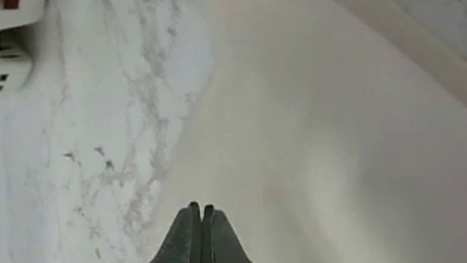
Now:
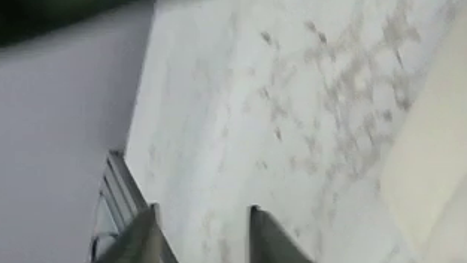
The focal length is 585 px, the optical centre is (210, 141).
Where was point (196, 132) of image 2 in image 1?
[39, 240]
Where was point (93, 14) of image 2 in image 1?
moved
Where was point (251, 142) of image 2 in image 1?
[80, 258]
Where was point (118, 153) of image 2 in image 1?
out of view
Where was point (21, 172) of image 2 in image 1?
out of view
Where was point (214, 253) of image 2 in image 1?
out of view
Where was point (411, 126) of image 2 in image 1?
out of view
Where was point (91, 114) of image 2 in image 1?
out of view
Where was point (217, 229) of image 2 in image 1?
out of view
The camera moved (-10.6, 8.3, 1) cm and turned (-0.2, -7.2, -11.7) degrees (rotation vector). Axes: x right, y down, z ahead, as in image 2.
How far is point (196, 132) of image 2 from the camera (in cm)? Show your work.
In image 1: (39, 240)
Lens distortion: small
With the camera's turn undone = (39, 240) rotated by (0.2, 7.2, 11.7) degrees = (100, 207)
Shift in x = 100 - 196 = -96 px
Pixels from centre = 100 - 210 = -110 px
Depth = (focal length * move right - pixels from centre * move ahead) / shift = (585 * (-10.6) - (-110) * 1) / (-96) = (-6201 - (-110)) / (-96) = -6091 / (-96) = 63.4 cm
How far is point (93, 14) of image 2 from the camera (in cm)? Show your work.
In image 1: it moved, so can't triangulate
Depth by eye ≈ 16.3 cm
